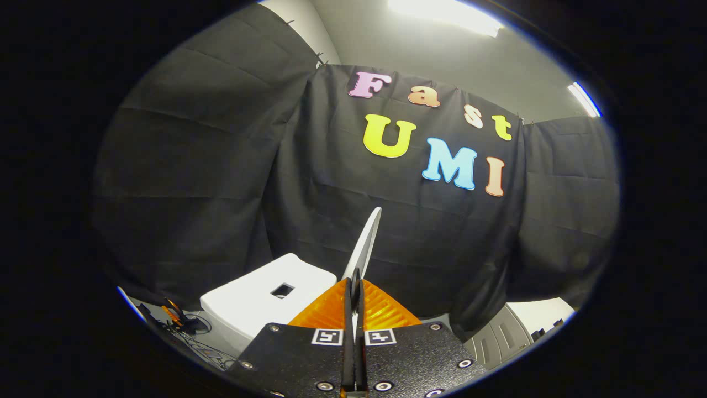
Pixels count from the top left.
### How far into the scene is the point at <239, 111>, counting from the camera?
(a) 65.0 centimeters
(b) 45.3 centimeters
a

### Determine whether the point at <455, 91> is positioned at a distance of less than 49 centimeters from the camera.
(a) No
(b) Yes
a

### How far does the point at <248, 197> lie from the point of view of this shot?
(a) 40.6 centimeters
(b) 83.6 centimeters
b

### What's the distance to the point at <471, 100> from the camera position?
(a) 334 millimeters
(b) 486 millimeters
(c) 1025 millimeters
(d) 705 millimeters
c

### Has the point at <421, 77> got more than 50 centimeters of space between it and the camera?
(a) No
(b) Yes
b

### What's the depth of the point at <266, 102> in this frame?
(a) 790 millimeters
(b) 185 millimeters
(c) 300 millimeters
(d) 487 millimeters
a

